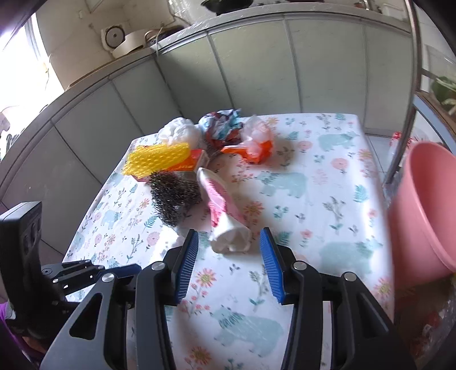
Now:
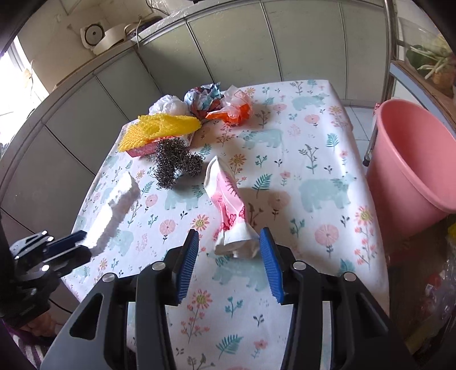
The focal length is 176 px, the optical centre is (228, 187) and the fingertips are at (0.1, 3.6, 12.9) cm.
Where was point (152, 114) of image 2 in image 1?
[161, 138]
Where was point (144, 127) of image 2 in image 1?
[152, 152]
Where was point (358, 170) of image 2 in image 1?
[385, 235]
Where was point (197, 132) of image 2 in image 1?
[211, 164]
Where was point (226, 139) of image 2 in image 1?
[243, 179]
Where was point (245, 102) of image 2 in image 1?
[267, 138]
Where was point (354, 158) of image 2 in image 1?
[382, 219]
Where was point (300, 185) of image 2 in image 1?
[322, 248]
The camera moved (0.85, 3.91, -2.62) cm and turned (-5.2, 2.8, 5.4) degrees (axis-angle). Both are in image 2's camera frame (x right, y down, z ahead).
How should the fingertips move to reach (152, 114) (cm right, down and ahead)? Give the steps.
Same point in image 1: (161, 138)
Lens distortion: too large to triangulate
Depth by eye: about 26.8 cm
Right of the camera: about -13.4 cm
Down from the camera: about -12.9 cm
Offset = (right, down, depth) - fingertips = (-13.4, -12.9, 26.8) - (0.1, 3.6, 12.9) = (-13.5, -16.5, 13.9) cm
If I closed now, would that point be between the fingertips? no
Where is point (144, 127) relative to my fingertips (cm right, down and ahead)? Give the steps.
Same point in image 1: (152, 152)
Lens distortion: too large to triangulate
Depth by eye: about 19.3 cm
Right of the camera: about -10.5 cm
Down from the camera: about -7.6 cm
Offset = (right, down, depth) - fingertips = (-10.5, -7.6, 19.3) - (0.1, 3.6, 12.9) = (-10.6, -11.2, 6.4) cm
If I closed now, would that point be between the fingertips? no
